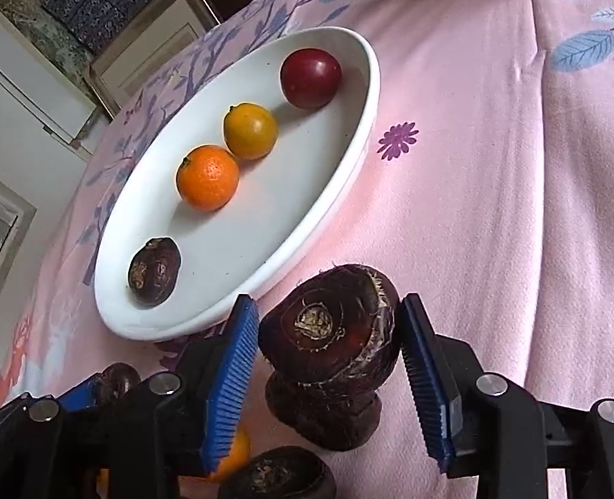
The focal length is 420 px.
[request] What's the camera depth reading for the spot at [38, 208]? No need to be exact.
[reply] 1260 mm
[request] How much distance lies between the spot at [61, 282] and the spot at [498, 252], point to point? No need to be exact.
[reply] 480 mm
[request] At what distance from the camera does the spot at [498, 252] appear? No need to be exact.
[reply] 150 mm
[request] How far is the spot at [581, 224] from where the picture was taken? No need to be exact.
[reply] 131 mm
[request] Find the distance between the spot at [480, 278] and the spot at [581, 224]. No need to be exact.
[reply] 45 mm
